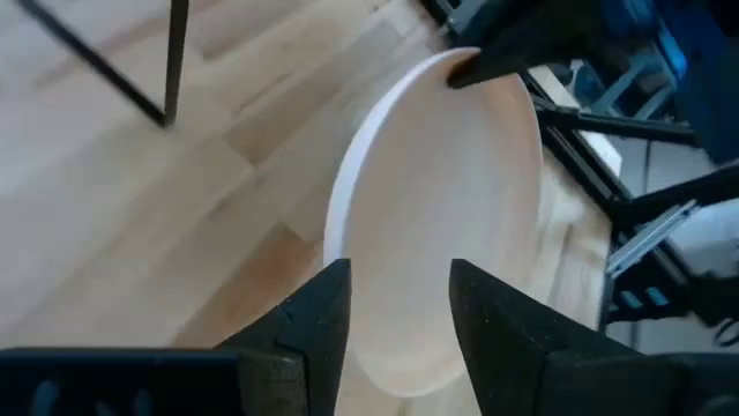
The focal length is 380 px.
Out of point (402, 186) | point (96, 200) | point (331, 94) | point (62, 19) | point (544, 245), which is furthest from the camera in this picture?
point (544, 245)

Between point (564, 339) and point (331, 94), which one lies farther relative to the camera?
point (331, 94)

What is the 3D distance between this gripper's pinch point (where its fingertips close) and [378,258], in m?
0.076

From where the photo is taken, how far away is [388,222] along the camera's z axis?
0.190 metres

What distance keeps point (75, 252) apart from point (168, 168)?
0.081 m

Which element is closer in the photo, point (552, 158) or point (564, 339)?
point (564, 339)

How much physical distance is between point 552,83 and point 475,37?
0.571 metres

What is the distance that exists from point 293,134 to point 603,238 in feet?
1.701

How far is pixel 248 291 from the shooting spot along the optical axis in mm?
280

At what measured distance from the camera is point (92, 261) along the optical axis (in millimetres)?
235

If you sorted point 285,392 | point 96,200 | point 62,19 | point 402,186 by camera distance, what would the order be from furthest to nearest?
point 62,19
point 96,200
point 402,186
point 285,392

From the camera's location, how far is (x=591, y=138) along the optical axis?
2.233 feet

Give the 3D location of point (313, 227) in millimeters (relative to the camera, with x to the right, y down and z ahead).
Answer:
(-51, 14, 327)

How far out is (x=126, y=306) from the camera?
237 millimetres

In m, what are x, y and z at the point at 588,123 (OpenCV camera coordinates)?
(0.316, -0.129, 0.544)

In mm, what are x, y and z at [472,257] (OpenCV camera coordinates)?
(62, 28, 231)

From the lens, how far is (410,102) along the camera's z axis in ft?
0.596

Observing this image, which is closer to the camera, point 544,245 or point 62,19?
point 62,19

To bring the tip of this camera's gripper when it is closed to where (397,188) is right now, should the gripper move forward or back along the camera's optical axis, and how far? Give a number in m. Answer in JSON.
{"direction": "forward", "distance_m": 0.082}

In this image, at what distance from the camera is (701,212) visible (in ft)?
1.777

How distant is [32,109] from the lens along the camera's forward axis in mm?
244

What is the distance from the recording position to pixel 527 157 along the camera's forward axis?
0.792ft

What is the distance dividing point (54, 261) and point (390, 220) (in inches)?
8.15

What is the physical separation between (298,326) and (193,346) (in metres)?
0.223

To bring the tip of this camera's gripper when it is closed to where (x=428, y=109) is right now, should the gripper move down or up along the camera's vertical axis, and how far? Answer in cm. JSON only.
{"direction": "up", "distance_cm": 7.2}

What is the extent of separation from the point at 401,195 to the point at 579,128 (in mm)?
479

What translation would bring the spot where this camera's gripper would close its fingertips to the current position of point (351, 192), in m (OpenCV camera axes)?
(-0.018, -0.026, 0.036)
